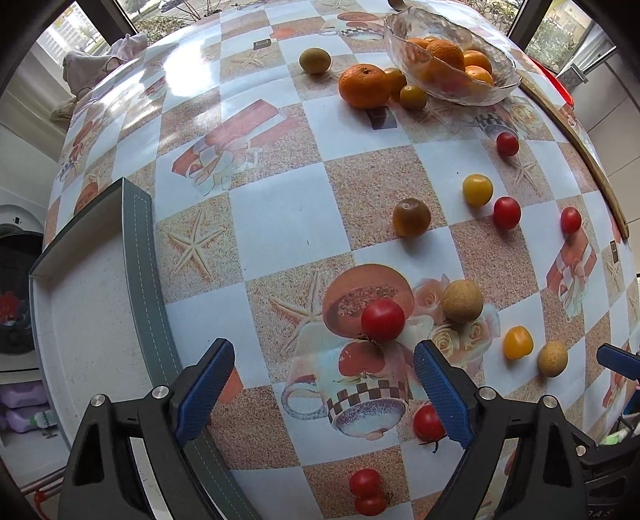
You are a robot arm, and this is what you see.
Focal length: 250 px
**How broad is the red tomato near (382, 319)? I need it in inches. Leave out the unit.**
0.9

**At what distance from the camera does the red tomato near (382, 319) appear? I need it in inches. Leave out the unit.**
4.7

